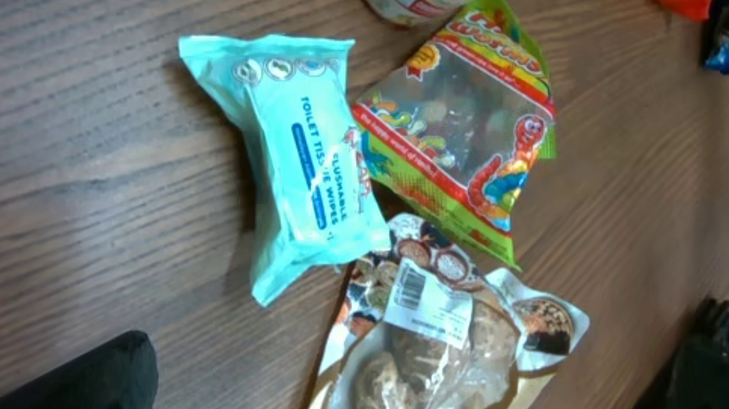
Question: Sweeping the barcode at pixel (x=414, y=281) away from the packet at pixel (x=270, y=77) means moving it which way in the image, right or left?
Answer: right

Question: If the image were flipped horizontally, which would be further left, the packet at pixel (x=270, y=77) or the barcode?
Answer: the barcode

